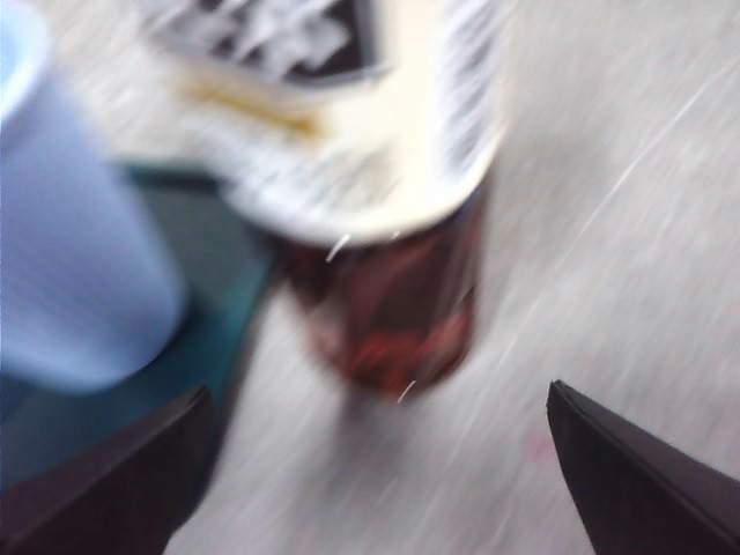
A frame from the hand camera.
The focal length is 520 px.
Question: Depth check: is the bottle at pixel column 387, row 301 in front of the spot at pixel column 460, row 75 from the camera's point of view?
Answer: no

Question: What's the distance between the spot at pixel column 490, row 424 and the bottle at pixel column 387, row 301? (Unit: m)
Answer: roughly 0.076 m

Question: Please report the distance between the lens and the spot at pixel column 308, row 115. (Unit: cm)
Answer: roughly 7.5 cm

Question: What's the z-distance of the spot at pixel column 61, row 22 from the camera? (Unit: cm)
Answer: roughly 32.6 cm

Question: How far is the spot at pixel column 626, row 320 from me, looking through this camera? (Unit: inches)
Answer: roughly 7.6 in

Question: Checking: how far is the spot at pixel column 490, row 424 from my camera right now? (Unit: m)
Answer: roughly 0.176 m

